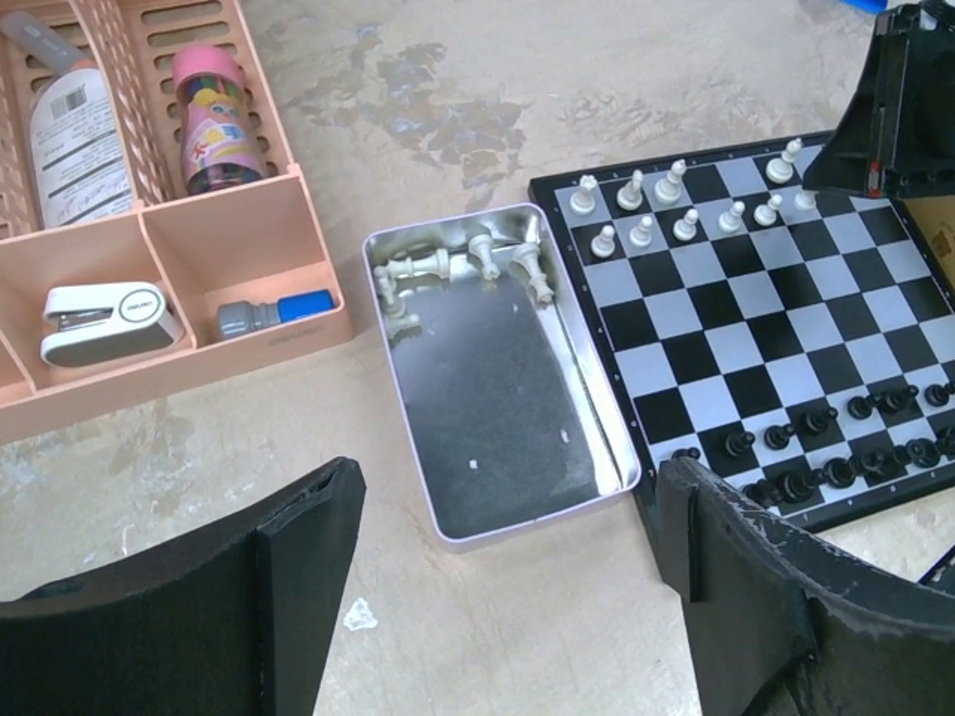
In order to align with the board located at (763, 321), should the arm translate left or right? right
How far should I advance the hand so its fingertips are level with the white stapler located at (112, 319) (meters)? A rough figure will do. 0.16
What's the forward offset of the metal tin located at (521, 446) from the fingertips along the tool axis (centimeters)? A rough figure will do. 15
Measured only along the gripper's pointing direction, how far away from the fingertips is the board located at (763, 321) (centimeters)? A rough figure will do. 23
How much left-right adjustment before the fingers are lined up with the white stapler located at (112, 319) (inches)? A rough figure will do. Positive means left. +9
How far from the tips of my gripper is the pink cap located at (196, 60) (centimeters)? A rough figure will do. 42
